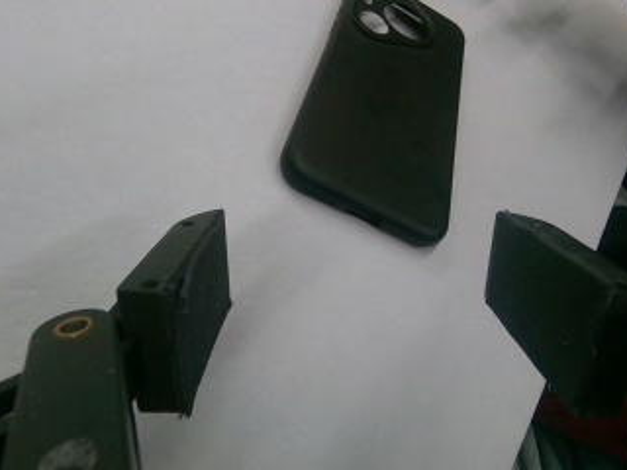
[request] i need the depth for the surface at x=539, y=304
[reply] I'd say 0.09 metres.
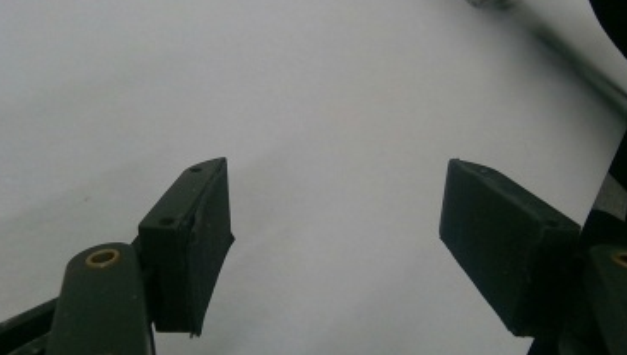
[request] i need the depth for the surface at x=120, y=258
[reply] I'd say 0.07 metres.
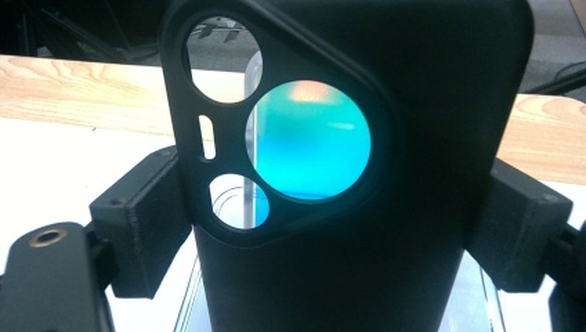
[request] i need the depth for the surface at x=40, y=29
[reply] I'd say 1.19 metres.
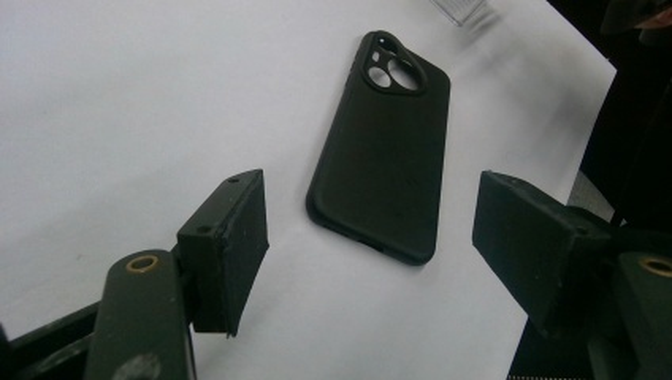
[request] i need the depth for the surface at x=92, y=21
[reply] I'd say 0.18 metres.
